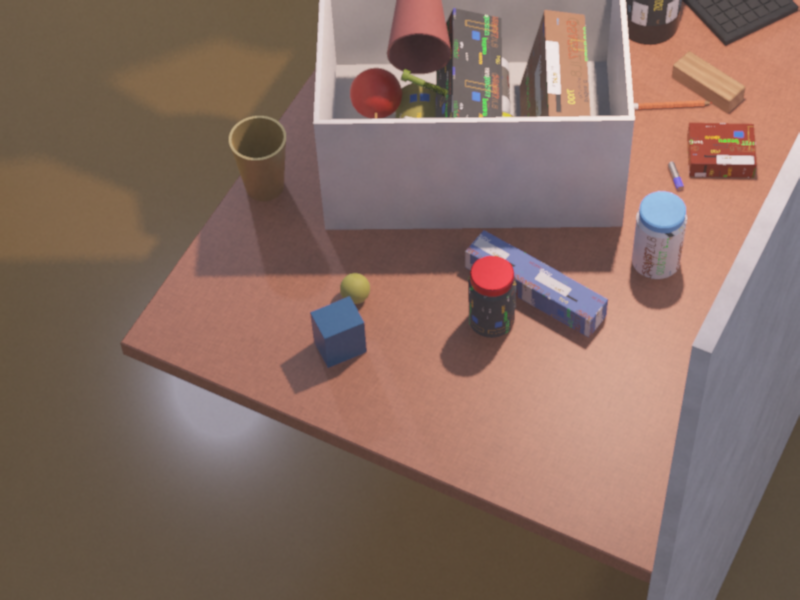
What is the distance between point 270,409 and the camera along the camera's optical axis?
2.34 m

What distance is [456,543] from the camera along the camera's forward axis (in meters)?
2.98

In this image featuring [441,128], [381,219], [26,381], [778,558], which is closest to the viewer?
[441,128]

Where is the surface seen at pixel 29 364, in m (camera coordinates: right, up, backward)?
(-0.642, -0.112, -3.208)

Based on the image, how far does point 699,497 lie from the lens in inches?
84.41

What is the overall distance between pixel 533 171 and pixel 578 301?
178mm

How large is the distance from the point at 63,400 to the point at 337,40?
908 millimetres

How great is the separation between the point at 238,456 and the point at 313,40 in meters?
0.94

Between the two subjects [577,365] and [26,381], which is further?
[26,381]

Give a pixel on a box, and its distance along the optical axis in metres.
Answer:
[544,286], 2.383 metres

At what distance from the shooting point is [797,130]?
101.06 inches

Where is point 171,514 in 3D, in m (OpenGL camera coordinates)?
(-0.374, -0.351, -3.030)

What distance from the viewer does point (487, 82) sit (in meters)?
2.43

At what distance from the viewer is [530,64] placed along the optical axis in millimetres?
2546

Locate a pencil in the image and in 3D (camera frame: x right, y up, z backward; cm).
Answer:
(670, 104), at (37.9, 27.4, -259.1)

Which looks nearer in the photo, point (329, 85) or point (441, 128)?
point (441, 128)

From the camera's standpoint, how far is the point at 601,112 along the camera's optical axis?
8.508 ft

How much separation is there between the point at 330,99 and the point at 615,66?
39.0 cm

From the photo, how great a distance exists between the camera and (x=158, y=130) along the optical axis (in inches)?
137.86
